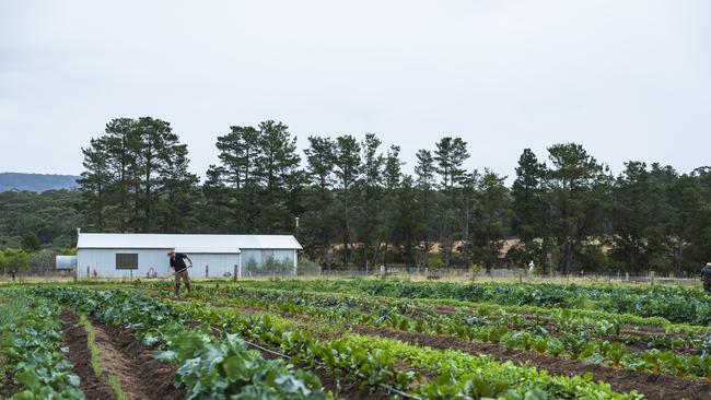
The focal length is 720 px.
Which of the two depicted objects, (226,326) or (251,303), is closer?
(226,326)

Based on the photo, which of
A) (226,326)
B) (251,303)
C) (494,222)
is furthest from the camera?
(494,222)

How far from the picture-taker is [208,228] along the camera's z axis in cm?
7025

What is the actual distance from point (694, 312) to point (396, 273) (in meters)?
32.2

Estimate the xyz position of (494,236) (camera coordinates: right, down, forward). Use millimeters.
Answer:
(13189, 3465, 67875)

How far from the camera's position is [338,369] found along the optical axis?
28.0ft

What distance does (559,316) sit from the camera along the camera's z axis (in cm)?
1727

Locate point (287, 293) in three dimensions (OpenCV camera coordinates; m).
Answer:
(-2.50, 3.41, 26.20)

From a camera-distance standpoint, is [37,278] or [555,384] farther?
[37,278]

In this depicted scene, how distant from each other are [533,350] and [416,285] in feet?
67.6

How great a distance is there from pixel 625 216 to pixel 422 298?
152ft

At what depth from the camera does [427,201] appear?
69.9m

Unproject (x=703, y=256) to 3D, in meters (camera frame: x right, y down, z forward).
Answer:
(31.13, 5.03, 64.12)

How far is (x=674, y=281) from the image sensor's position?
157 feet

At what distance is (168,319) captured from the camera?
1369 centimetres

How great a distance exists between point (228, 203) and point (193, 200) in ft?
12.8

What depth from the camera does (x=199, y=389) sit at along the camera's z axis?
6094 mm

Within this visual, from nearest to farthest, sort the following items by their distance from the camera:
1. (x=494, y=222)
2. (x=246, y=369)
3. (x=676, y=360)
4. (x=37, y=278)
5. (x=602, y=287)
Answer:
(x=246, y=369) < (x=676, y=360) < (x=602, y=287) < (x=37, y=278) < (x=494, y=222)

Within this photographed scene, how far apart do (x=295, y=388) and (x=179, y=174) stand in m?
66.8

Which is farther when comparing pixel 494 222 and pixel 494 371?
pixel 494 222

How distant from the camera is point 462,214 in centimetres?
6956

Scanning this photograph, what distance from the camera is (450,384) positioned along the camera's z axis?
740 cm

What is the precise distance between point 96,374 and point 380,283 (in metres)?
24.7
